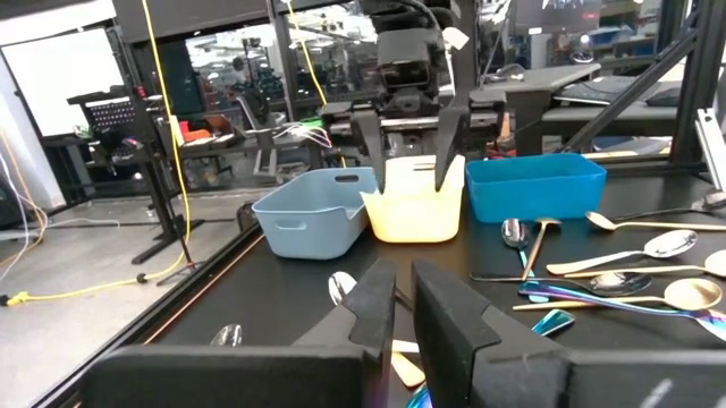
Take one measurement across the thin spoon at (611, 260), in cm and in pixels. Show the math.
Real span ≈ 16.0 cm
Endpoints: (558, 275), (697, 237)
Span in the image = √((697 - 558)² + (275 - 237)²) = 144 px
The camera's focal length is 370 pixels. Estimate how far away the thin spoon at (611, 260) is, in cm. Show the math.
Depth = focal length · real span / span in the image = 370 · 16.0 / 144 = 41.1 cm
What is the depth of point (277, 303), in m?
0.430
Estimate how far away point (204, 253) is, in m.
2.594
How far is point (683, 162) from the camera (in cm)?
64.5
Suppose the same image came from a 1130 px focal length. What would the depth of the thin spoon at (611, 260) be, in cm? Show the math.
Depth = focal length · real span / span in the image = 1130 · 16.0 / 144 = 125.6 cm
